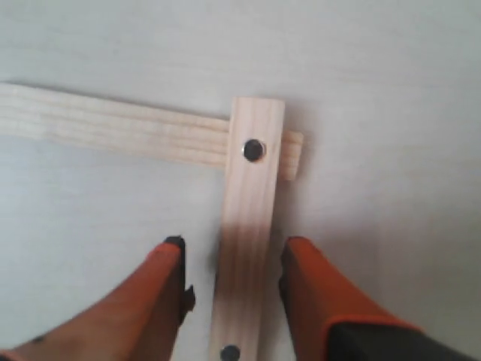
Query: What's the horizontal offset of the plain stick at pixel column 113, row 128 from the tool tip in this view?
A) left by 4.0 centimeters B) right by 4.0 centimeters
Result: A
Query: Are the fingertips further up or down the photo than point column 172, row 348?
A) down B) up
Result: B
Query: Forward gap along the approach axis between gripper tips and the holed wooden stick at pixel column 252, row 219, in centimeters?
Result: 0.7 centimeters
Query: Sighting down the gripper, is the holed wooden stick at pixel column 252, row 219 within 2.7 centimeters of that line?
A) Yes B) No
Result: A
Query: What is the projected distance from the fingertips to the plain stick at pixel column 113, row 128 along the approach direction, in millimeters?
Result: 16 millimeters
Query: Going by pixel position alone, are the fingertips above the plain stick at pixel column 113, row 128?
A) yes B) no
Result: B
